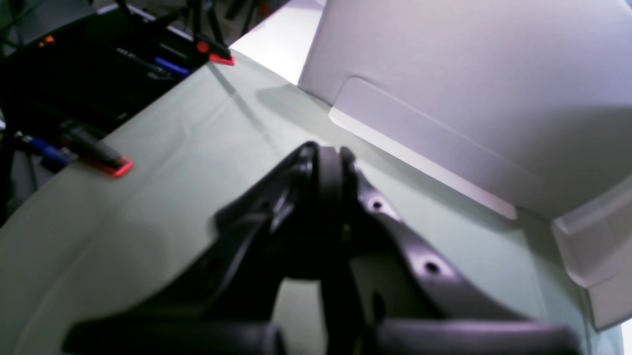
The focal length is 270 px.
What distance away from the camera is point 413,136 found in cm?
64.9

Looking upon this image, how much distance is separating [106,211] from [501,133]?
73.3 centimetres

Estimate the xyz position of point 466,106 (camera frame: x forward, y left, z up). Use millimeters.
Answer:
(566, -307, 156)

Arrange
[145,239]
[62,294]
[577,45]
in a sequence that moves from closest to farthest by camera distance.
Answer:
[62,294] < [145,239] < [577,45]

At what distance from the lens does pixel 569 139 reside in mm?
552

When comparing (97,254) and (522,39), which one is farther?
(522,39)

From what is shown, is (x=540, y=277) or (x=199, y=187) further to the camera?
(x=540, y=277)

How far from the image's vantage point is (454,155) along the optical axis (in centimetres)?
64.9

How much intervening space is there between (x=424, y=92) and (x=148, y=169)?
0.542 meters

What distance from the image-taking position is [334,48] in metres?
0.576

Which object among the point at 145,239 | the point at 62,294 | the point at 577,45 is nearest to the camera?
the point at 62,294

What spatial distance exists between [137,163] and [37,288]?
0.638 feet

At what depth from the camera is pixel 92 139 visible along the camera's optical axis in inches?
15.22

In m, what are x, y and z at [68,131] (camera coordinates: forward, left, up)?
(0.375, 0.358, 0.069)

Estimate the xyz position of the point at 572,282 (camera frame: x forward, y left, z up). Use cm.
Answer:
(58.0, -55.2, -22.5)

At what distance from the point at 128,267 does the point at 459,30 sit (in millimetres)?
635

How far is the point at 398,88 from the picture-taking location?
1.913 feet

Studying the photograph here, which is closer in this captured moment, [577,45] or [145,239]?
[145,239]

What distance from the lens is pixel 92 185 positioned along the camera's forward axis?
373 millimetres

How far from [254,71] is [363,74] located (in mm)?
279

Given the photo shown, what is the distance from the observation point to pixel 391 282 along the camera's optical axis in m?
0.069

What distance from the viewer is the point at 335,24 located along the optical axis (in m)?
0.539

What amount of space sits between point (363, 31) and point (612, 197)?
2.273ft
